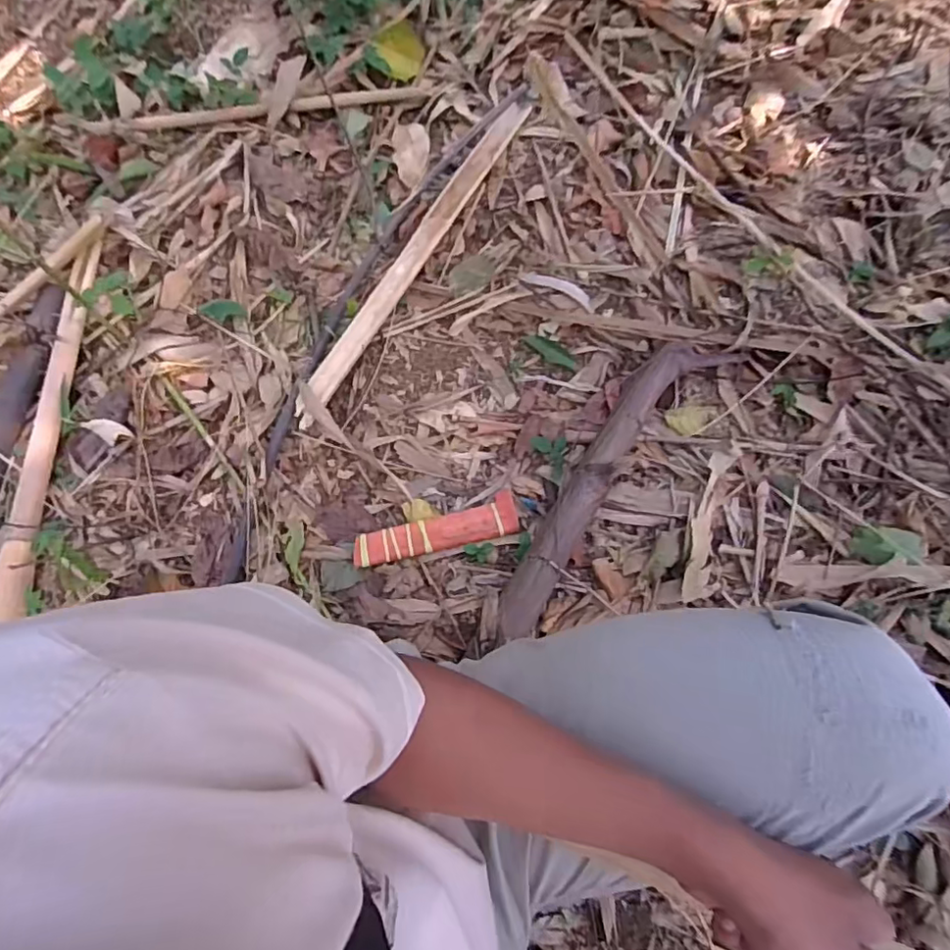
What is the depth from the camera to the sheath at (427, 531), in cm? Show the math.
Edge pixels: (352, 555), (518, 509)
Real size across the line of sight ≈ 24.1 cm
Size in the image = √((518 - 352)² + (555 - 509)²) = 172 px
Focal length ≈ 580 px
Depth = focal length · real size / size in the image = 580 · 24.1 / 172 = 81.3 cm
